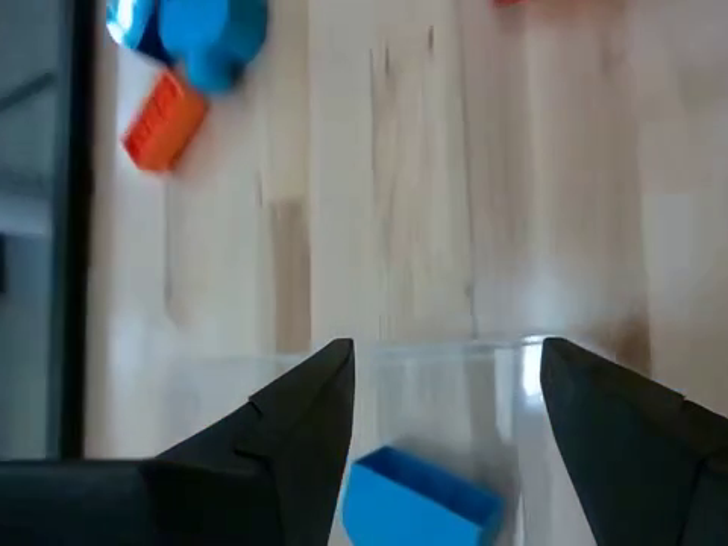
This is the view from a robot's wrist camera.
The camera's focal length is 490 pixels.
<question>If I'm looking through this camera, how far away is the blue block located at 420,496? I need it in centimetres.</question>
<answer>20.0 centimetres</answer>
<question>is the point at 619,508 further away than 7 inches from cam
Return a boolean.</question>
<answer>false</answer>
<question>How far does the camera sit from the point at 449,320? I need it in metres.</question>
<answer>0.239 metres</answer>
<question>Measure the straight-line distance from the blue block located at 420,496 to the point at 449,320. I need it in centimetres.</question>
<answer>8.1 centimetres</answer>
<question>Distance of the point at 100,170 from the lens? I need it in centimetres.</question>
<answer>41.3 centimetres</answer>
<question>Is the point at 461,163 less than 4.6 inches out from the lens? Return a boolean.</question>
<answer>false</answer>
